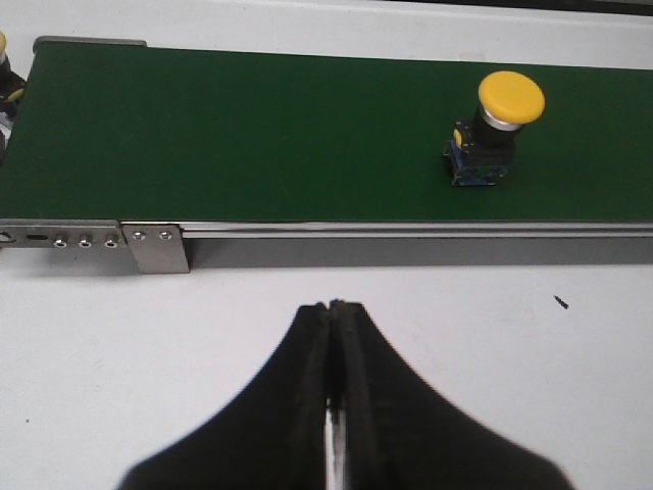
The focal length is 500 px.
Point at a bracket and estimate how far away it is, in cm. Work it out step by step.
Position in the image: (155, 248)
Opposite edges: (131, 249), (184, 249)
Size in the image = 184 − 131 = 53 px
Real size ≈ 3.3 cm
Depth = focal length × real size ÷ size in the image = 500 × 3.3 ÷ 53 = 31.1 cm
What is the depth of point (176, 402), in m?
0.319
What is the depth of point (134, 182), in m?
0.316
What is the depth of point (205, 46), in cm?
48.0
